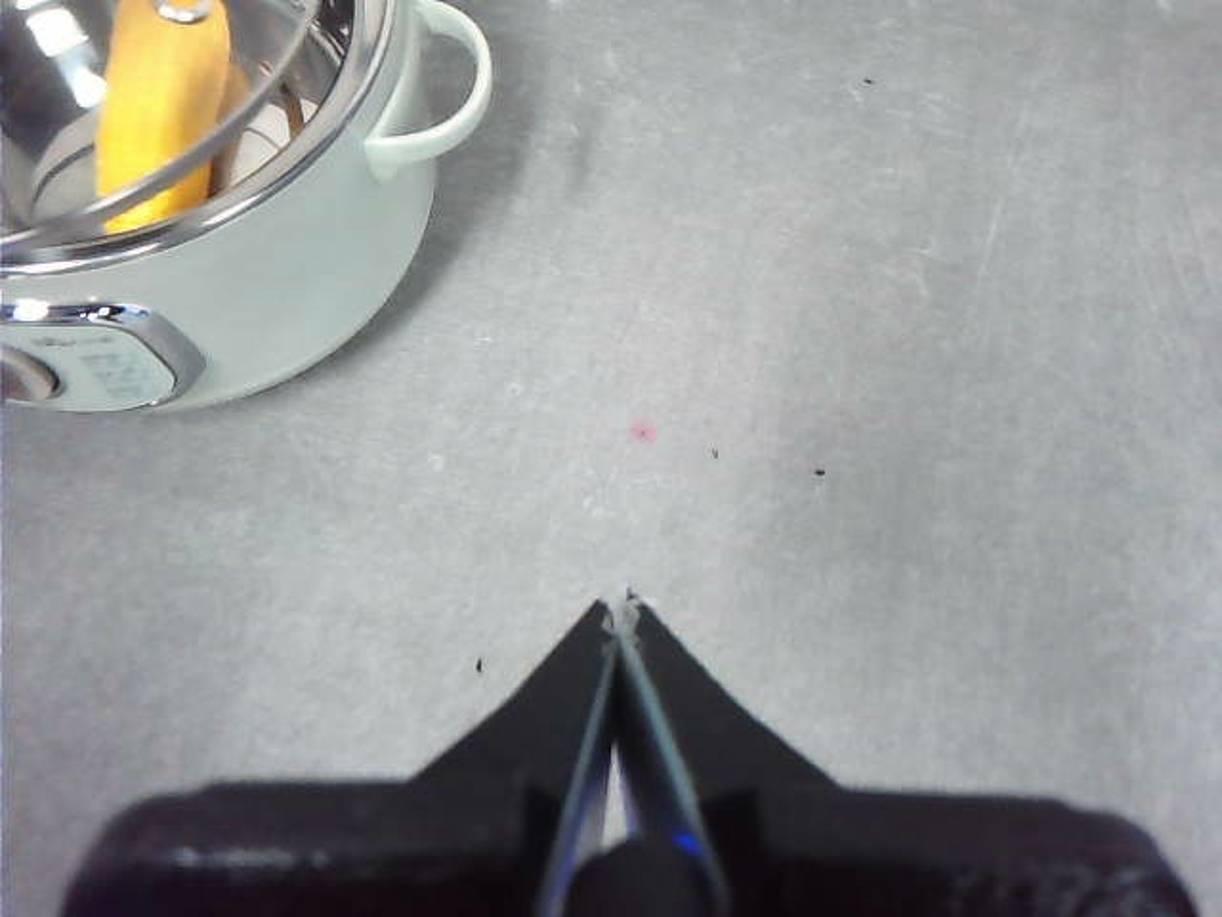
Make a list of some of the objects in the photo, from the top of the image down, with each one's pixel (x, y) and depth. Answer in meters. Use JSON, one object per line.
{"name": "yellow object", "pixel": [167, 81], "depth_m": 0.348}
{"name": "glass lid", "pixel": [117, 117], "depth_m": 0.340}

